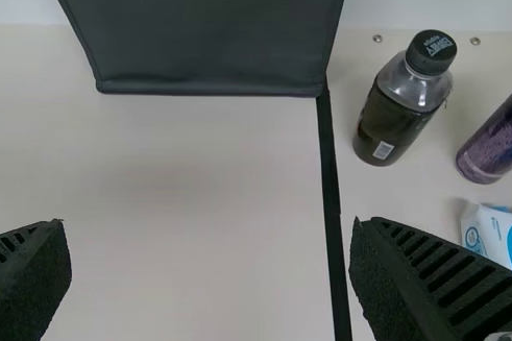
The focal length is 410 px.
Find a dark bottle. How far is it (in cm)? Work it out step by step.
Pixel: (413, 84)
Edges: (376, 75), (431, 117)
Apparent size = √((431 - 376)² + (117 - 75)²) = 69 px
Actual size ≈ 6.8 cm
Depth = focal length · actual size / apparent size = 410 · 6.8 / 69 = 40.4 cm
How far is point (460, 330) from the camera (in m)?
0.071
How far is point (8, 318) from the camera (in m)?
0.081
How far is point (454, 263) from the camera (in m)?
0.086
